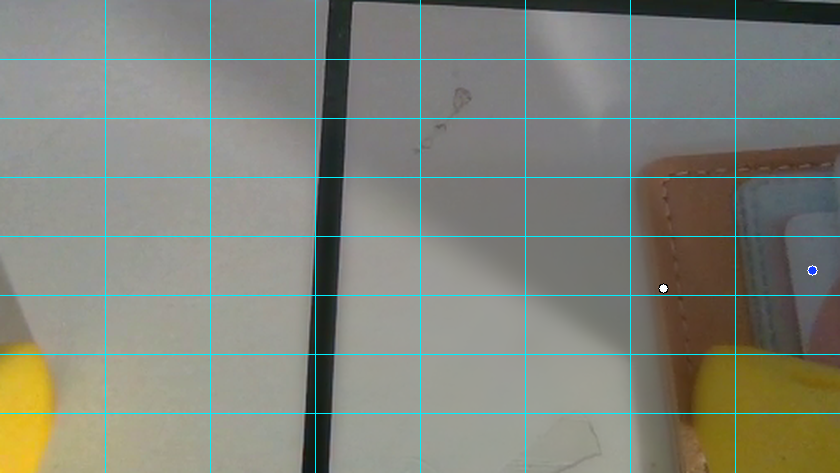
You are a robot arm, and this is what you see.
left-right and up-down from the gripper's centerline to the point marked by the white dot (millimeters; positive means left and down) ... (-43, -10)
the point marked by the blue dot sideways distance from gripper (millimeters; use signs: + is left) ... -64
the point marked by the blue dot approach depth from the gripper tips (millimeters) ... 7
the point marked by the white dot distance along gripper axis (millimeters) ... 9
